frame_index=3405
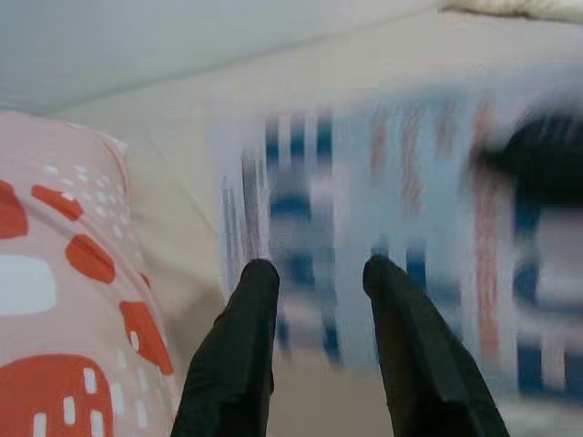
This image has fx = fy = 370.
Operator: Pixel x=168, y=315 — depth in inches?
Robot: 14.4 in.
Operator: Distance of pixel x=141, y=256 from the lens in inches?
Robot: 15.5 in.
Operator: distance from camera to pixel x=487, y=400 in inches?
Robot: 2.5 in.
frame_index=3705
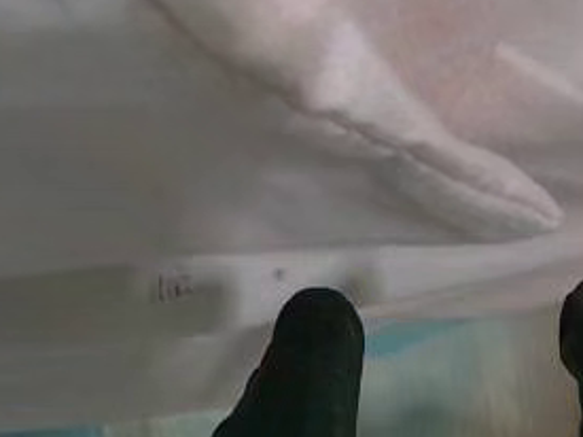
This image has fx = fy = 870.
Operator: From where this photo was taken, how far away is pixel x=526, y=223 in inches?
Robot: 5.7 in.
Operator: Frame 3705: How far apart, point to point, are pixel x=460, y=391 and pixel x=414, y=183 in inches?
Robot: 21.1 in.
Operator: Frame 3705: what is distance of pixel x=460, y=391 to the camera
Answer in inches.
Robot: 24.9 in.
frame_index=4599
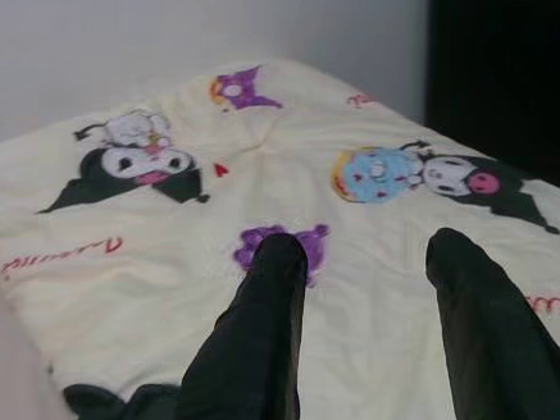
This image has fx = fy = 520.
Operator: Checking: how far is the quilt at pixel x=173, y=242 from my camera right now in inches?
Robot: 24.7 in.
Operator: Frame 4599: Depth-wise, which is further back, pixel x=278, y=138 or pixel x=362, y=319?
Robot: Pixel x=278, y=138.
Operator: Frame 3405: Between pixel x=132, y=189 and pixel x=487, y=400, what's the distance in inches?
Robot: 21.7 in.
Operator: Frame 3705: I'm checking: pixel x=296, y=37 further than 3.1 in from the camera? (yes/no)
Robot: Yes.
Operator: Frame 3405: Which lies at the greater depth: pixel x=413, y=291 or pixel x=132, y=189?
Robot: Pixel x=132, y=189.
